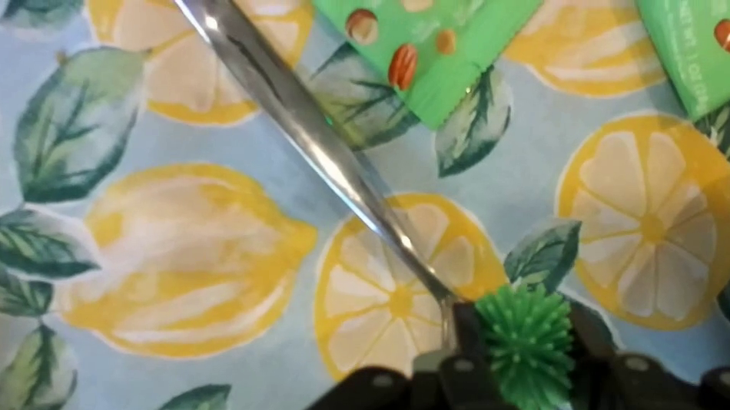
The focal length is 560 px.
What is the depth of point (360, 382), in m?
0.12
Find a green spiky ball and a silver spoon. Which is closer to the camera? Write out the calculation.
Green spiky ball: pixel (528, 354), depth ~ 15.5 cm
Silver spoon: pixel (324, 154), depth ~ 19.4 cm
Depths: 15.5 < 19.4
Closer: green spiky ball
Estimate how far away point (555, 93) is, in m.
0.20
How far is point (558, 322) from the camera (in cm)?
15.8
